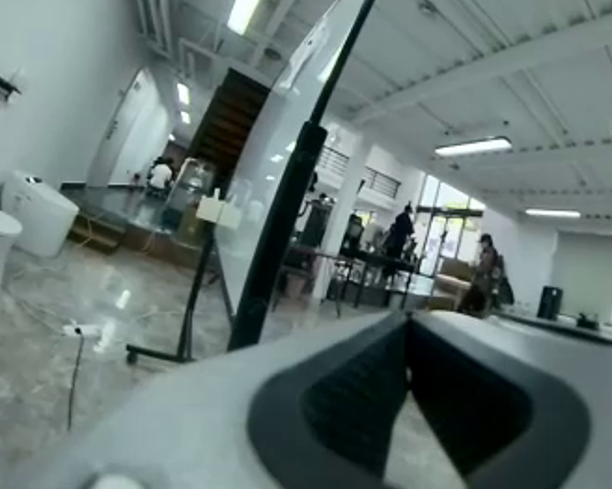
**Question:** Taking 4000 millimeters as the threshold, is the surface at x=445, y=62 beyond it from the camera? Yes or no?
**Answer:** no

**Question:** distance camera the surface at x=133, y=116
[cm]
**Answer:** 419.7 centimeters

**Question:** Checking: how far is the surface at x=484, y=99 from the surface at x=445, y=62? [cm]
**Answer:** 65.2 centimeters

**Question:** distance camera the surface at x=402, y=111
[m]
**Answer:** 3.104 meters

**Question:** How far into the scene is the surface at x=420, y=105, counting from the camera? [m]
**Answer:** 2.801 meters

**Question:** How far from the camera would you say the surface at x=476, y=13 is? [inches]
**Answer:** 49.4 inches

